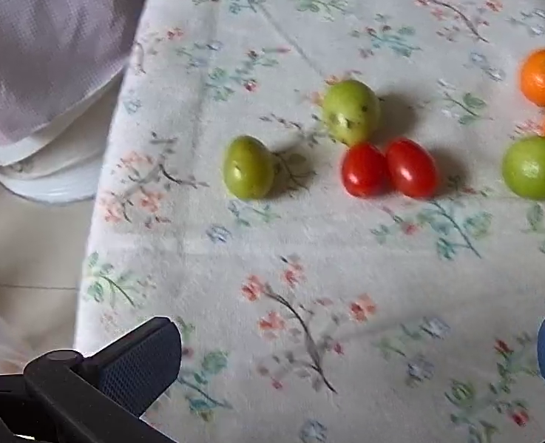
Q1. Is it the case that the surface at (24, 262) is closer to the camera than the surface at (207, 268)? (yes/no)
A1. no

Q2. How far from the surface at (24, 262) is the surface at (88, 376)? A rough figure will do. Tell me briefly.
A2. Best guess: 646 mm.

Q3. Find the real distance, not the image one, between the surface at (347, 115) and the surface at (207, 268). A rough figure will do. Tell me briefly.
A3. Around 93 mm, point to point.

Q4. How do the surface at (83, 117) and the surface at (444, 100) compare, which is closer to the camera? Tell me briefly.
A4. The surface at (444, 100) sits closer.

Q5. I'd like the distance from the camera to the surface at (347, 115). A rough figure will do. Tell me briefly.
A5. Roughly 248 mm from the viewpoint.

Q6. Do you think the surface at (402, 336) or the surface at (88, 376) is closer to the camera? Tell me briefly.
A6. The surface at (88, 376), it seems.

Q7. What is the direct line distance between the surface at (83, 117) and the surface at (402, 336)? A rough figure will do. Tell me briefly.
A7. Best guess: 523 mm.

